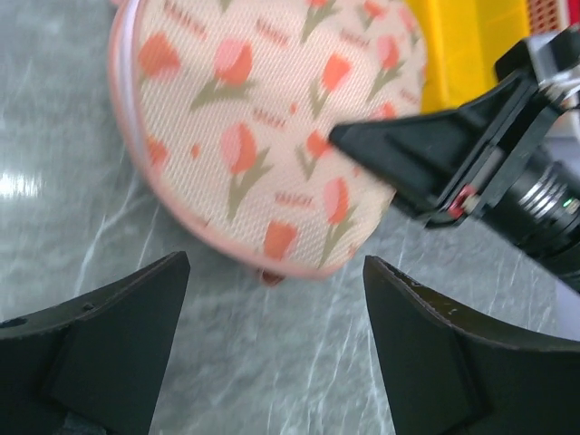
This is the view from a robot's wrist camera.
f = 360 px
1. I'm aiming for the beige printed fabric near <248, 82>: left or right from here?
Going by the photo, left.
2. Give me the depth of the beige printed fabric near <248, 82>. I need it in cm.
Its depth is about 18.9 cm.
